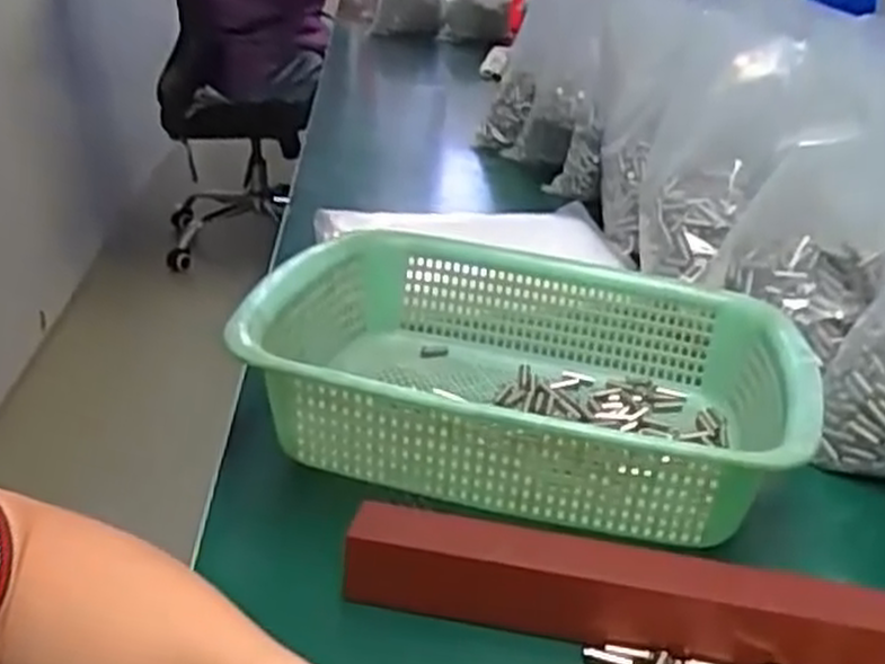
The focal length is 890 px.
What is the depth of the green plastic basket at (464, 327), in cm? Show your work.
Edge pixels: (223, 330), (818, 447)
Actual size ≈ 34.9 cm
Apparent size = √((818 − 223)² + (447 − 330)²) = 606 px
Depth = focal length × actual size ÷ apparent size = 890 × 34.9 ÷ 606 = 51.3 cm
